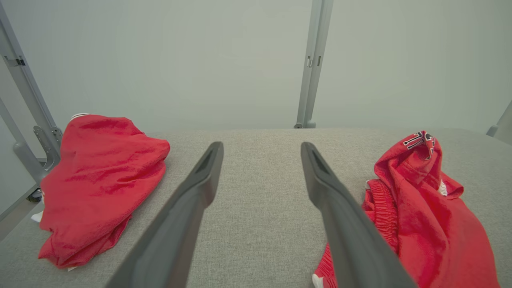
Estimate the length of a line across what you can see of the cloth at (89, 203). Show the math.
Real span ≈ 22.5 cm
Edge pixels: (58, 267), (130, 120)
Span in pixels = √((130 − 58)² + (267 − 120)²) = 164 px
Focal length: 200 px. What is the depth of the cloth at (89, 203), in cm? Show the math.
Distance from the camera = focal length × real span / span in pixels = 200 × 22.5 / 164 = 27.4 cm
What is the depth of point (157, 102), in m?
0.731
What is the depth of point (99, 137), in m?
0.311
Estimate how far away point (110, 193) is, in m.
0.263
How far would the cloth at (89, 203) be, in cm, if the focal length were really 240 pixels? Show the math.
Distance from the camera = focal length × real span / span in pixels = 240 × 22.5 / 164 = 32.9 cm
